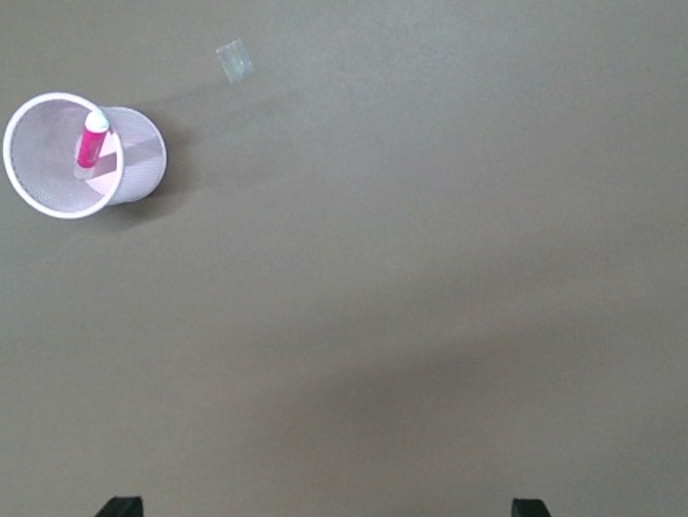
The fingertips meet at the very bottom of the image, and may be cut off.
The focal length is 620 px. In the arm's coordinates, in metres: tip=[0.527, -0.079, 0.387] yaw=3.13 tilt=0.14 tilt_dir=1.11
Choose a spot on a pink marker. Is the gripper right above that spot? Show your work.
Pink marker: at (96, 125)
Where the gripper would land: (385, 249)
Offset right in the image ≈ -0.197 m
Offset up in the image ≈ 0.110 m
Image right, in the arm's axes = (cos(yaw), sin(yaw)) = (cos(3.13), sin(3.13)) = (-1.000, 0.012)
Image up, in the arm's axes = (-sin(yaw), cos(yaw)) = (-0.012, -1.000)
Move = offset right × image right + offset up × image up = -0.197 × (-1.000, 0.012) + 0.110 × (-0.012, -1.000) = (0.196, -0.112) m
Target = tip + move = (0.527, -0.079) + (0.196, -0.112) = (0.723, -0.191) m
Length of the move = √(0.196² + (-0.112)²) = 0.226 m
Lined up (within 0.02 m)? 0.226 ≥ 0.02, so no
